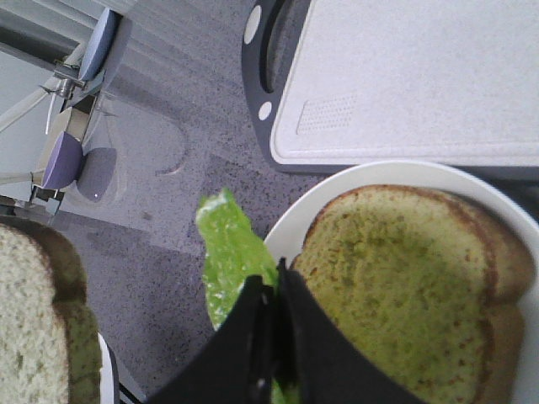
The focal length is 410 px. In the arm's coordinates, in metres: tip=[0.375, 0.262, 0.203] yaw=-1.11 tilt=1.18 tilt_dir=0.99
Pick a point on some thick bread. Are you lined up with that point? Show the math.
Thick bread: pixel (419, 277)
Spot straight below the gripper: (409, 337)
Gap right in the picture ~ 0.009 m
Gap up in the picture ~ 0.019 m
Picture right, in the arm's axes = (cos(yaw), sin(yaw)) = (cos(-1.11), sin(-1.11)) = (0.445, -0.896)
Picture up, in the arm's axes = (-sin(yaw), cos(yaw)) = (0.896, 0.445)
Move = gap right * picture right + gap up * picture up = 0.009 * (0.445, -0.896) + 0.019 * (0.896, 0.445) = (0.021, 0.000) m
Target = tip + move = (0.375, 0.262) + (0.021, 0.000) = (0.396, 0.262) m
Length of the move = sqrt(0.021**2 + 0.000**2) = 0.021 m
Lined up (within 0.02 m)? 0.021 >= 0.02, so no
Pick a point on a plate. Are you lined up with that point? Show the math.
Plate: pixel (285, 237)
Spot straight below the gripper: (409, 337)
Gap right in the picture ~ -0.076 m
Gap up in the picture ~ 0.071 m
Picture right, in the arm's axes = (cos(yaw), sin(yaw)) = (cos(-1.11), sin(-1.11)) = (0.445, -0.896)
Picture up, in the arm's axes = (-sin(yaw), cos(yaw)) = (0.896, 0.445)
Move = gap right * picture right + gap up * picture up = -0.076 * (0.445, -0.896) + 0.071 * (0.896, 0.445) = (0.030, 0.100) m
Target = tip + move = (0.375, 0.262) + (0.030, 0.100) = (0.405, 0.362) m
Length of the move = sqrt(0.030**2 + 0.100**2) = 0.104 m
Lined up (within 0.02 m)? 0.104 >= 0.02, so no
